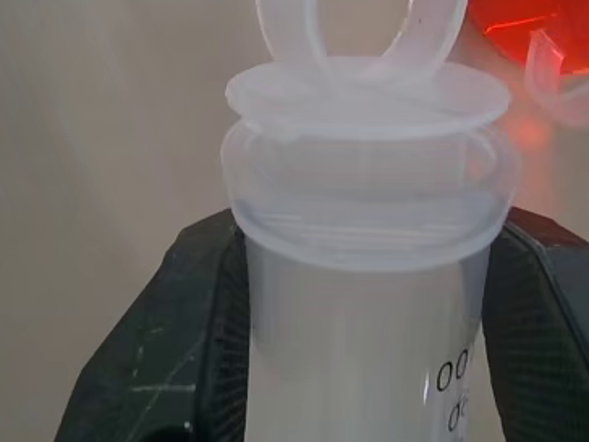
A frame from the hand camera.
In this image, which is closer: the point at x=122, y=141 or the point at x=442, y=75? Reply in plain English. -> That would be the point at x=442, y=75.
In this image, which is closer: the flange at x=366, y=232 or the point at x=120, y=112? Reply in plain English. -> That would be the flange at x=366, y=232.
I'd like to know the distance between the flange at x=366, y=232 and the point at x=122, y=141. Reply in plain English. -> It comes to 0.055 meters.
